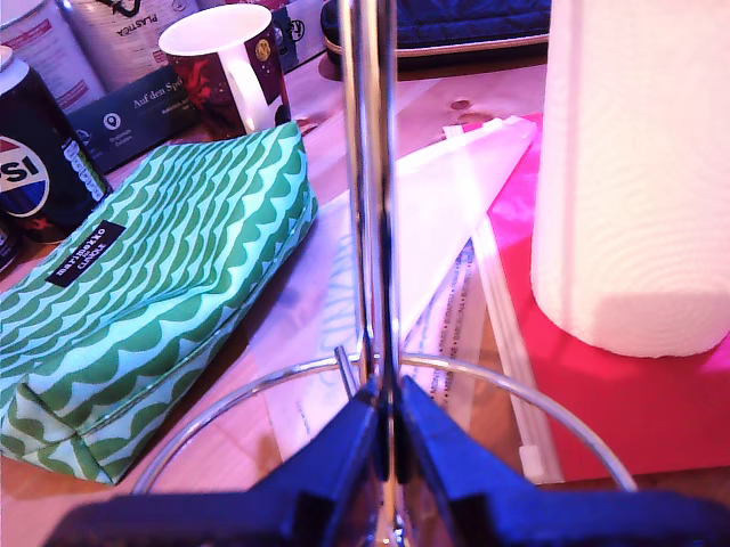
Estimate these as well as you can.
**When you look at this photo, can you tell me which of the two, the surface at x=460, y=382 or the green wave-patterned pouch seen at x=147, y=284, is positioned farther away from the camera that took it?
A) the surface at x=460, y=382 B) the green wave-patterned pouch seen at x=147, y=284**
B

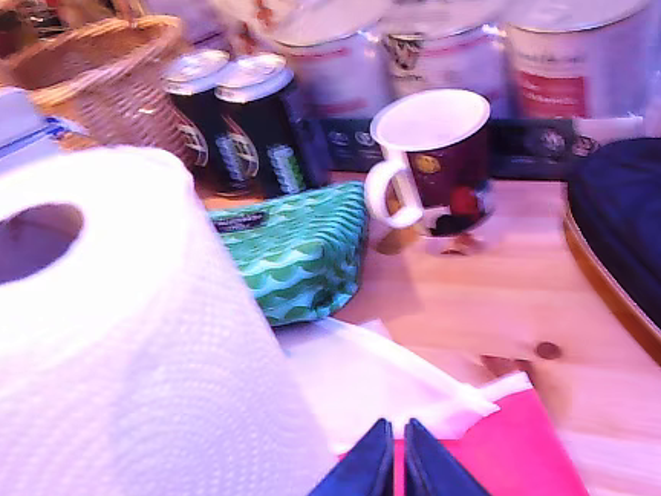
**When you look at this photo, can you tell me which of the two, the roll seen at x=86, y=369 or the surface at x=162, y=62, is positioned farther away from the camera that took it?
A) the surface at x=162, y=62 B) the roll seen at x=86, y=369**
A

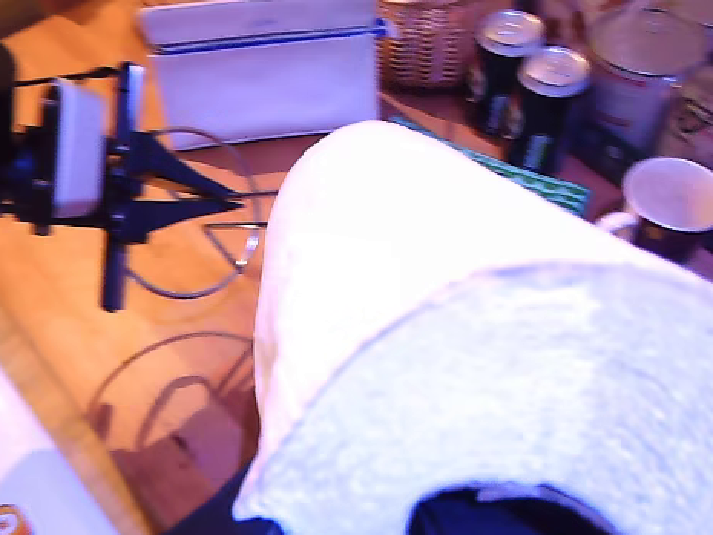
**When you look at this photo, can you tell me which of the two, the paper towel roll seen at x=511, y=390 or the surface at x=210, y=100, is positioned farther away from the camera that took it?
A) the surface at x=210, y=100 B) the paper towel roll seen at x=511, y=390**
A

